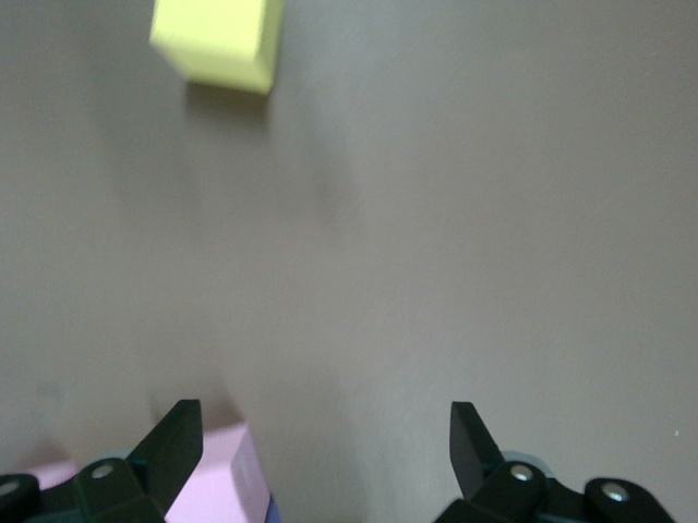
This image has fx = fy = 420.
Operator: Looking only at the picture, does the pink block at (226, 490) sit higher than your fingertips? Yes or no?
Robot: no
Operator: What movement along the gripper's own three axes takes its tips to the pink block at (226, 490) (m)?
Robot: left 0.069 meters, down 0.088 meters, forward 0.092 meters
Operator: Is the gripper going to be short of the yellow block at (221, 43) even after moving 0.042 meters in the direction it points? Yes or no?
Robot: yes
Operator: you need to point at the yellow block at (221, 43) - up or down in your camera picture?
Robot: up
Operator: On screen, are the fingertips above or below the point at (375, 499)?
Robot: above
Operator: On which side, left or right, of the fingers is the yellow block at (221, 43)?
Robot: left
